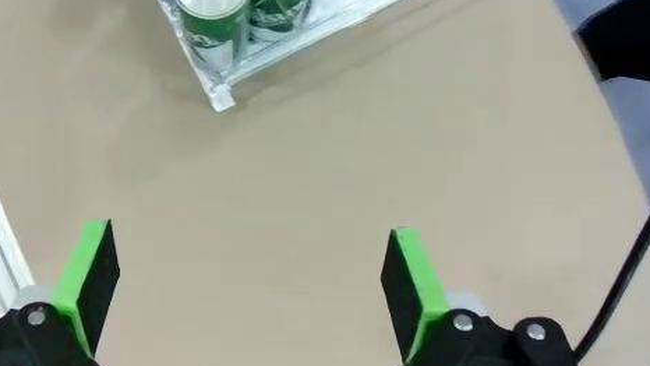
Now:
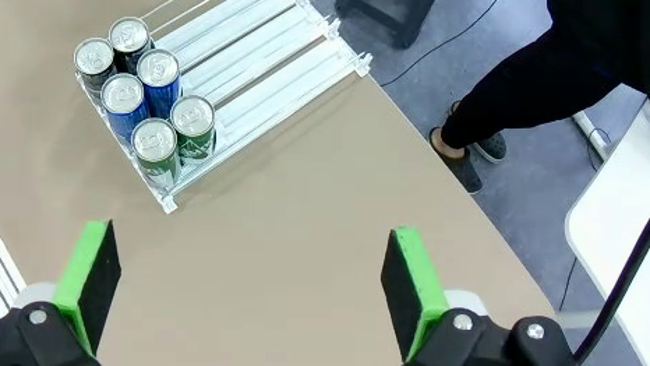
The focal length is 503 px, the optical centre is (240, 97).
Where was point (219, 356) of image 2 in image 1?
[264, 341]
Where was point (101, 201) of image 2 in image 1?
[119, 82]
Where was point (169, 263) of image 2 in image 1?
[210, 189]
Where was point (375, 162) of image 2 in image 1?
[527, 82]
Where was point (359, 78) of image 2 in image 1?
out of view
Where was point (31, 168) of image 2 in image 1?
[26, 24]
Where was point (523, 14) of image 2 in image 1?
out of view
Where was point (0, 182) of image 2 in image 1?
out of view
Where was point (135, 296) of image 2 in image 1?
[152, 234]
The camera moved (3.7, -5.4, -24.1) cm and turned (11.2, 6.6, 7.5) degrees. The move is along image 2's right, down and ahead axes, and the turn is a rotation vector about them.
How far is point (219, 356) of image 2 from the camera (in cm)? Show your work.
In image 1: (264, 341)
Lens distortion: too large to triangulate
Depth by eye ~ 59.5 cm
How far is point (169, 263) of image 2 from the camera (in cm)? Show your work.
In image 1: (210, 189)
Lens distortion: too large to triangulate
Depth by eye ~ 64.0 cm
